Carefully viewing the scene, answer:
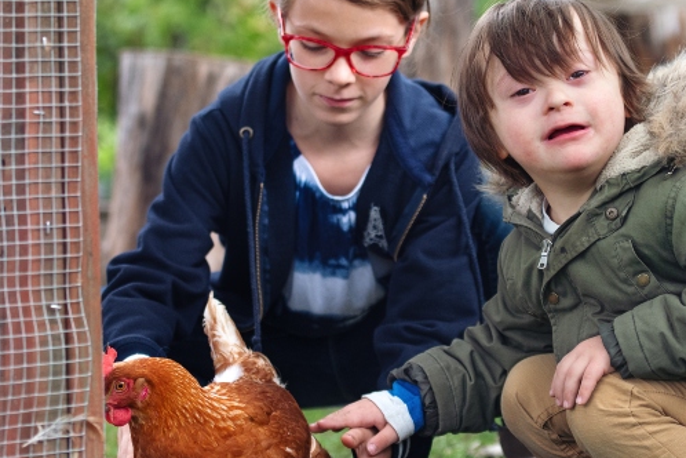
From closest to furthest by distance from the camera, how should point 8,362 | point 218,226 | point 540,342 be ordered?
point 8,362, point 540,342, point 218,226

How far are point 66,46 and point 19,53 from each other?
0.27 feet

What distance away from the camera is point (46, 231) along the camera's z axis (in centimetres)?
208

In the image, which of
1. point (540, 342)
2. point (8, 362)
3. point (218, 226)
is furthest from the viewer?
point (218, 226)

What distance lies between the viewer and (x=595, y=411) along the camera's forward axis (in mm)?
2292

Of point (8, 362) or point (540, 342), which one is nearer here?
point (8, 362)

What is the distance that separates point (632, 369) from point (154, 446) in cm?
99

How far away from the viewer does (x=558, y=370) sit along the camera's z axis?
7.68 ft

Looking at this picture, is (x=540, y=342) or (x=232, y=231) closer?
(x=540, y=342)

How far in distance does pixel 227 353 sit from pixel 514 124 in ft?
3.00

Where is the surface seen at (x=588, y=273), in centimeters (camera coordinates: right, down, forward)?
(50, 9, 238)

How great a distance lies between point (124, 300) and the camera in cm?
282

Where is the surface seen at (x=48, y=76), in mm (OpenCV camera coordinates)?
(-519, -269, 2073)

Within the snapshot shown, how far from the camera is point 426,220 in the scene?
9.81 ft

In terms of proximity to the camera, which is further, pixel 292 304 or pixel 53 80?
pixel 292 304

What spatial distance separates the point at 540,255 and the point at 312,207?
783 millimetres

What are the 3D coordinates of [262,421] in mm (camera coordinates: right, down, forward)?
(-173, 414, 2539)

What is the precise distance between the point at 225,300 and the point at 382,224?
0.55 meters

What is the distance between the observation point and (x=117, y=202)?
566cm

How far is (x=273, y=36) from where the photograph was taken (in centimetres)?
798

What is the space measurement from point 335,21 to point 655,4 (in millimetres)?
3014

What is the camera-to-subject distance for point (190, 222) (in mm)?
2953

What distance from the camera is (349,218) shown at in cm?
304
